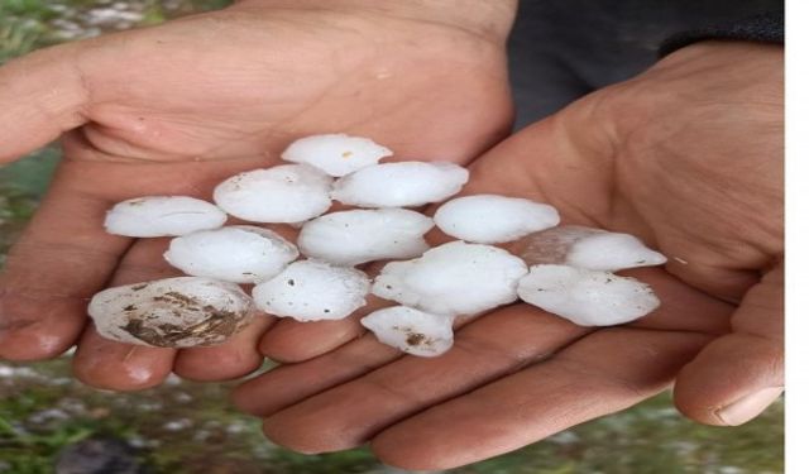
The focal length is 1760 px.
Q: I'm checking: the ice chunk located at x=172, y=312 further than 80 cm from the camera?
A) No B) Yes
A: A
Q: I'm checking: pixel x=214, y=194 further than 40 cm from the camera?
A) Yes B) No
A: A
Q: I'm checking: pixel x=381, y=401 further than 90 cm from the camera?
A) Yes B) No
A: B
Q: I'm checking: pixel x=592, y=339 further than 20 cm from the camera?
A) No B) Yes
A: B
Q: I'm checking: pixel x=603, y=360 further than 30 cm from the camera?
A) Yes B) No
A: A
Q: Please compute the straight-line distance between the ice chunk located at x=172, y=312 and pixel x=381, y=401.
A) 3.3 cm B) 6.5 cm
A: B
